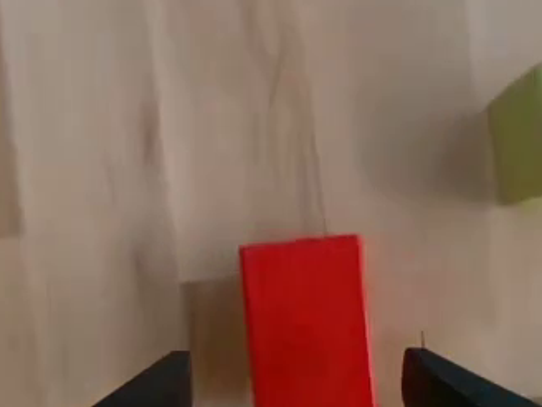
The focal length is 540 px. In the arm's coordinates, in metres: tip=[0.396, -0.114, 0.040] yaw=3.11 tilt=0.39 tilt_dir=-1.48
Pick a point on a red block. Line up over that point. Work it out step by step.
Red block: pixel (303, 277)
Spot straight below the gripper: (301, 357)
Gap right in the image ~ 0.000 m
Gap up in the image ~ 0.019 m
Image right, in the arm's axes = (cos(yaw), sin(yaw)) = (cos(3.11), sin(3.11)) = (-1.000, 0.032)
Image up, in the arm's axes = (-sin(yaw), cos(yaw)) = (-0.032, -1.000)
Move = gap right * image right + gap up * image up = 0.000 * (-1.000, 0.032) + 0.019 * (-0.032, -1.000) = (-0.001, -0.019) m
Target = tip + move = (0.396, -0.114) + (-0.001, -0.019) = (0.395, -0.133) m
Length of the move = sqrt((-0.001)**2 + (-0.019)**2) = 0.019 m
Lined up to begin with (within 0.02 m)? 0.019 < 0.02, so yes
